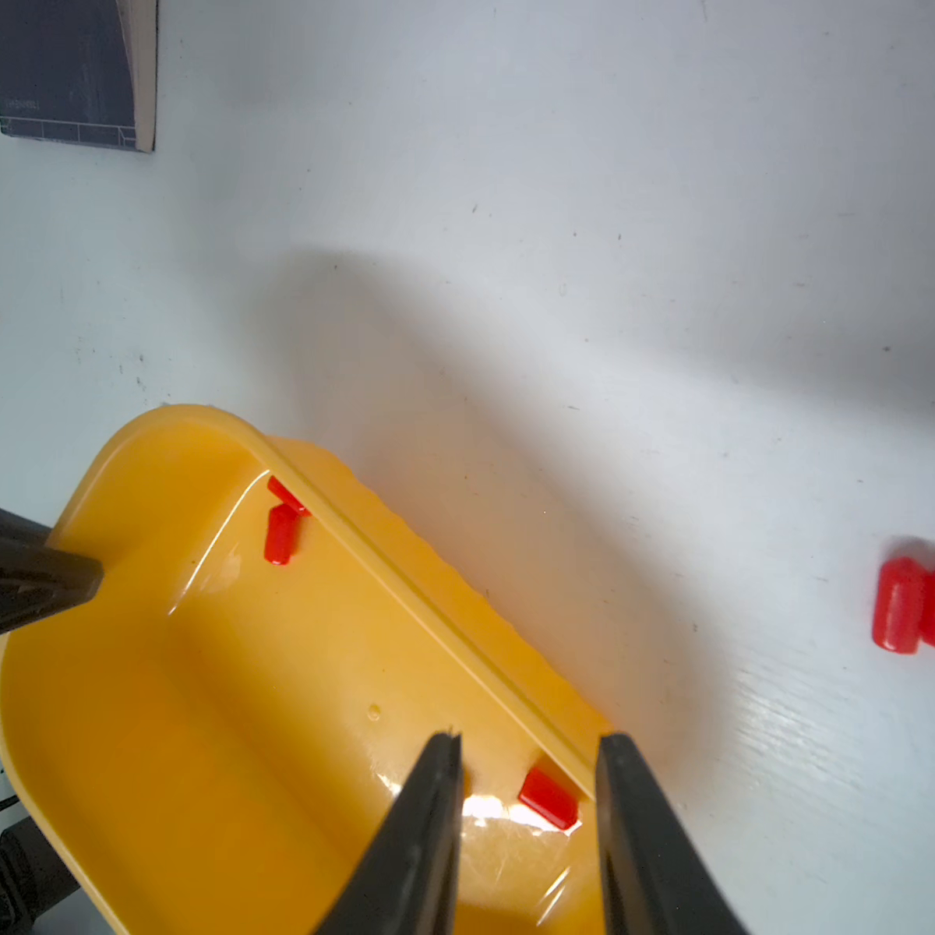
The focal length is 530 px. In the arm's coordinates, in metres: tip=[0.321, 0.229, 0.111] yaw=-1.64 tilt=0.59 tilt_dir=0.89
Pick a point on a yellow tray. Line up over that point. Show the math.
Yellow tray: pixel (215, 712)
Where the gripper would land: (660, 581)
Error right in the picture ≈ -0.196 m
Error up in the picture ≈ -0.081 m
Picture right, in the arm's axes = (cos(yaw), sin(yaw)) = (cos(-1.64), sin(-1.64)) = (-0.069, -0.998)
Picture up, in the arm's axes = (-sin(yaw), cos(yaw)) = (0.998, -0.069)
Move = error right × picture right + error up × picture up = -0.196 × (-0.069, -0.998) + (-0.081) × (0.998, -0.069) = (-0.067, 0.201) m
Goal = tip + move = (0.321, 0.229) + (-0.067, 0.201) = (0.254, 0.430) m
Length of the move = √((-0.067)² + 0.201²) = 0.212 m
Lined up before the move (within 0.02 m)? 0.212 ≥ 0.02, so no
